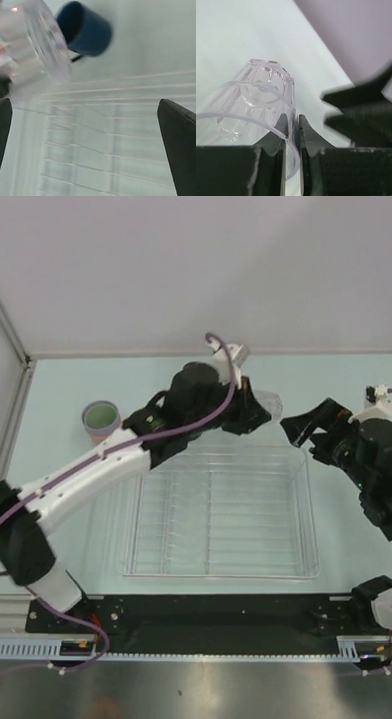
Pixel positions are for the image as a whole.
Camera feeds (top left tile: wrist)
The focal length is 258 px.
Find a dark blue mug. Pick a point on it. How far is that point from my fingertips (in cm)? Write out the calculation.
Where the fingertips would meet: at (84, 105), depth ≈ 14.9 cm
Dark blue mug: at (84, 30), depth ≈ 44.3 cm
Forward = object depth − fingertip depth = 44.3 − 14.9 = 29.4 cm
Right of the fingertips ≈ -0.2 cm
Down from the fingertips ≈ -9.5 cm
Straight-line distance = √(forward² + right² + down²) = √(29.4² + (-0.2)² + (-9.5)²) = 30.9 cm
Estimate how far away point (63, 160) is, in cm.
51.4
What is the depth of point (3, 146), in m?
0.136
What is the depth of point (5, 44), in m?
0.169
